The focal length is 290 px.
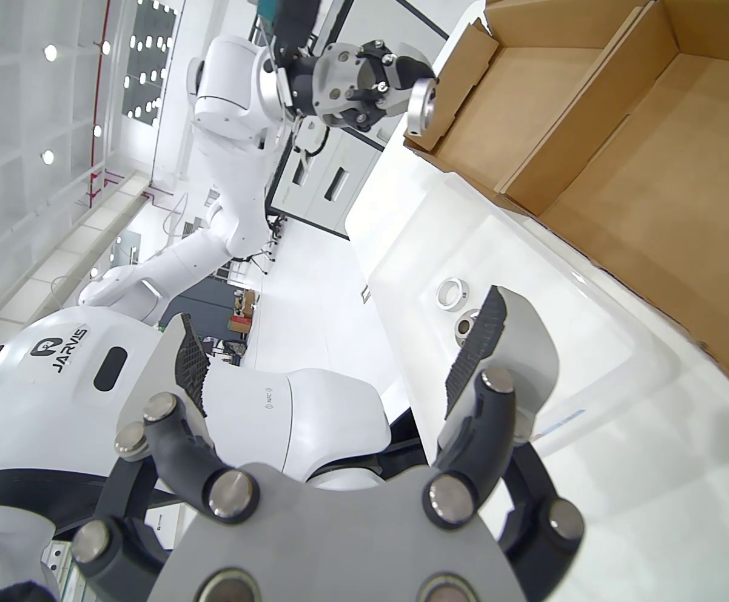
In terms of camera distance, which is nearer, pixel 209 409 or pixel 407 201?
pixel 209 409

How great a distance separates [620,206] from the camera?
278 millimetres

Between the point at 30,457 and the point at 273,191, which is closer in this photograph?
the point at 30,457

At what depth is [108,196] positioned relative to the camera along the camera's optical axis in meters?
5.092

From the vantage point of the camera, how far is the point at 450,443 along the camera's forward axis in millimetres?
75

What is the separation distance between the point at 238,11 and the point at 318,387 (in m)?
6.852

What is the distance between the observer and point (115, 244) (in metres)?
5.185

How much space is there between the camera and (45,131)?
11.947ft

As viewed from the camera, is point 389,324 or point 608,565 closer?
point 608,565

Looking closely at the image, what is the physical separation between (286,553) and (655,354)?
30.6 cm

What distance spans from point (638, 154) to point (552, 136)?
0.082 meters

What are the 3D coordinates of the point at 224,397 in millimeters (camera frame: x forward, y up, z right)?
(434, -148, -220)

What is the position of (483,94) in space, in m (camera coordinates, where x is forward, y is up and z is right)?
(0.493, 0.357, 0.203)

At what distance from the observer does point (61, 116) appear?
3.820 metres

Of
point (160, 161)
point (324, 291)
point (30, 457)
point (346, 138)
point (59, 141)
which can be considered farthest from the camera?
point (160, 161)

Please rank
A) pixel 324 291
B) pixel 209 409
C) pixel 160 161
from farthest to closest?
pixel 160 161, pixel 324 291, pixel 209 409

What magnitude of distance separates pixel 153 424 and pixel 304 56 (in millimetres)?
354

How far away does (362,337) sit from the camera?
2.057 meters

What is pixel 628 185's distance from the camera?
0.275m

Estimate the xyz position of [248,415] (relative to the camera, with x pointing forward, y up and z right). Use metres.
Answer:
(0.432, -0.175, -0.181)

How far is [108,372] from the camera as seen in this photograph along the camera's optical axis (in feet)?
1.146

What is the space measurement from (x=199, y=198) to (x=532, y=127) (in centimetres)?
668.6

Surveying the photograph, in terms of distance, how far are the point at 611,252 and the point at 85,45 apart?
22.781ft
